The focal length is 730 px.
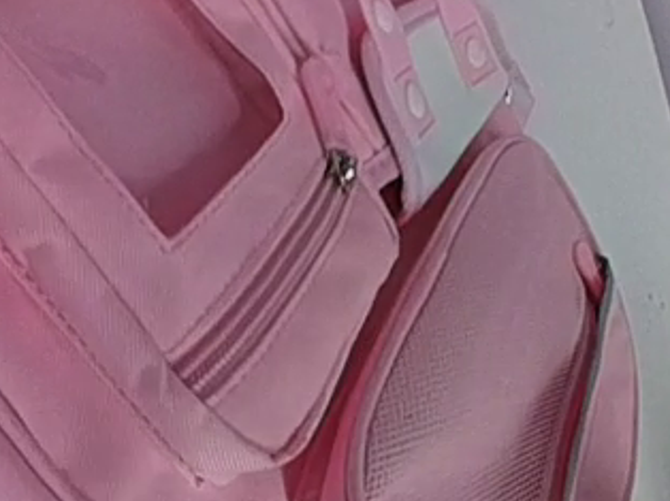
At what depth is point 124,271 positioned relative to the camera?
0.515 feet

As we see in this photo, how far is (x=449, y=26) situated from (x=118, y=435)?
0.21 m

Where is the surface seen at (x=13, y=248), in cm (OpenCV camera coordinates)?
(-6.9, -0.1, 14.5)

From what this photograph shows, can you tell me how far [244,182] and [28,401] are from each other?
73mm

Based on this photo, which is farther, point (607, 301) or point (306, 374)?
point (607, 301)

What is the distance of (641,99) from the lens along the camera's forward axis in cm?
66.1

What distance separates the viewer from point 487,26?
0.31m

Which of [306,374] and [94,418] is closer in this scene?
[94,418]

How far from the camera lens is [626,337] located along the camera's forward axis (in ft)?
1.09

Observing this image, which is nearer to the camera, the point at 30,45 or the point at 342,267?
the point at 30,45

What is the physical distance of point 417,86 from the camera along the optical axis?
0.26 m

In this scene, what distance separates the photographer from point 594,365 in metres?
0.29

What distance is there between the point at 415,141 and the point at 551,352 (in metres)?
0.10

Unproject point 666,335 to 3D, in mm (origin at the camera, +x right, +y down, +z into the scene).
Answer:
(297, 77, 601)

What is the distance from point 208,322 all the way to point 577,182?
433mm

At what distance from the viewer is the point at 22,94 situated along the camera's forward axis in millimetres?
152

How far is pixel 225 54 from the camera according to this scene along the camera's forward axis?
197 millimetres
